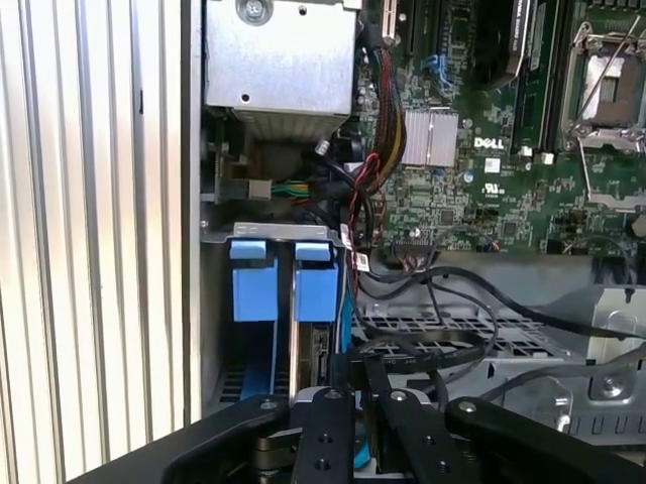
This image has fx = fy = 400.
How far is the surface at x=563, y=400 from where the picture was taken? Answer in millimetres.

222 mm

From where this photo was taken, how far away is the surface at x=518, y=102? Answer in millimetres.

331 mm

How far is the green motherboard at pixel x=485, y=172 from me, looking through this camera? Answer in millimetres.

341 mm

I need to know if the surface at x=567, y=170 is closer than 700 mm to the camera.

yes

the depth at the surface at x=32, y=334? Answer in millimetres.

321 mm

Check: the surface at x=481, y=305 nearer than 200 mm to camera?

no

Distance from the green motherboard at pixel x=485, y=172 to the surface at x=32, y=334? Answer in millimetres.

399 mm

